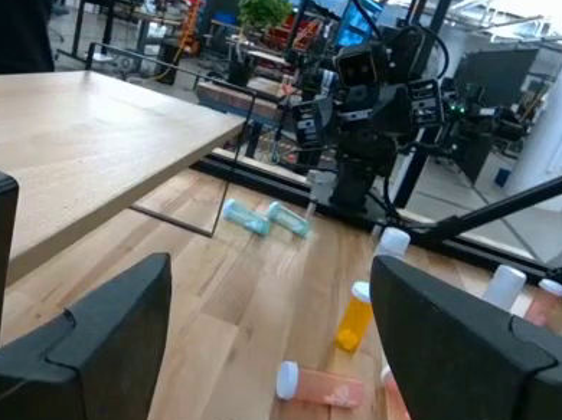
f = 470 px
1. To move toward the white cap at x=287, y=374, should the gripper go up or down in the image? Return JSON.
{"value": "down"}
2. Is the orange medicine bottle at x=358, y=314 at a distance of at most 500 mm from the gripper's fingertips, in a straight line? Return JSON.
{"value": true}
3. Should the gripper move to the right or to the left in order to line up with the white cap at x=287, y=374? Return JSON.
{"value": "right"}
